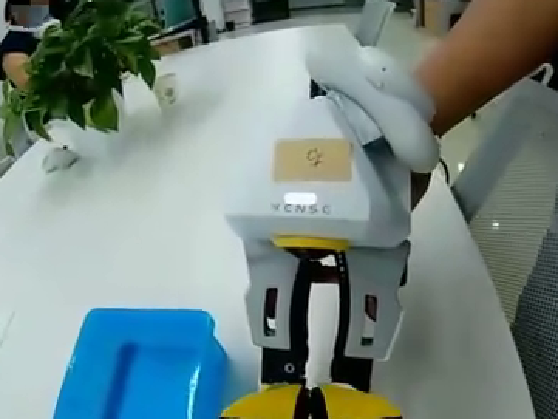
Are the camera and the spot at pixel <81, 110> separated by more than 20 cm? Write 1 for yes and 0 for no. 1
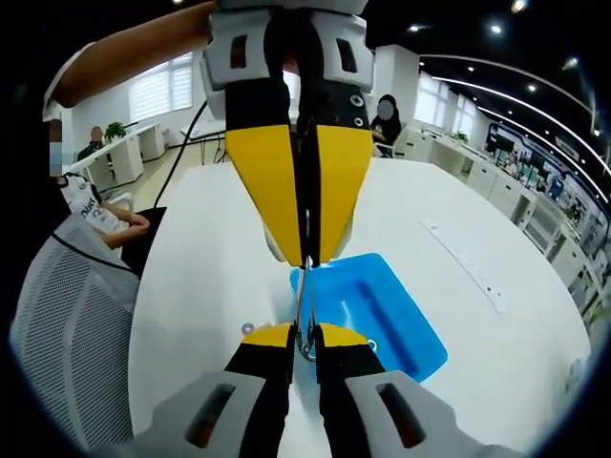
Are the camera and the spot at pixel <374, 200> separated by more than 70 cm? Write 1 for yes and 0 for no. 0
